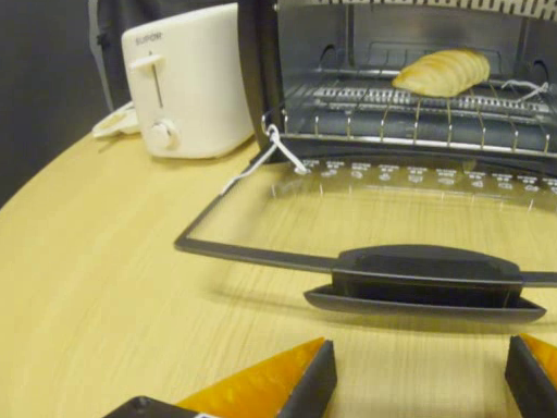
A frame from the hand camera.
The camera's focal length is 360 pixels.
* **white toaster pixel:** 186,82
